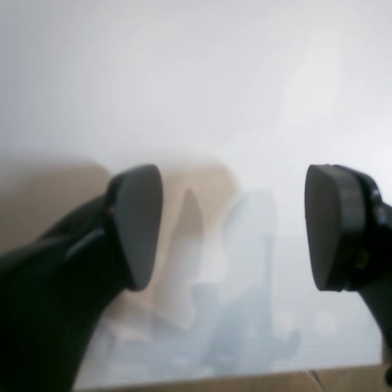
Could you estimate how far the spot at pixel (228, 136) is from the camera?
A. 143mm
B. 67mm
A
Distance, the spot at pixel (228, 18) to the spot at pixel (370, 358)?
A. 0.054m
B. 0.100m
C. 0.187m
C
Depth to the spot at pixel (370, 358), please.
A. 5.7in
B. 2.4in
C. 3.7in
A
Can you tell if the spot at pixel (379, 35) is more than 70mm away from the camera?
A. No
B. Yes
B
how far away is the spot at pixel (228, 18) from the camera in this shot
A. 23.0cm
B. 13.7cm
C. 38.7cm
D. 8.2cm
B
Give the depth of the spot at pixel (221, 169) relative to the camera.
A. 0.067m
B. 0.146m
B
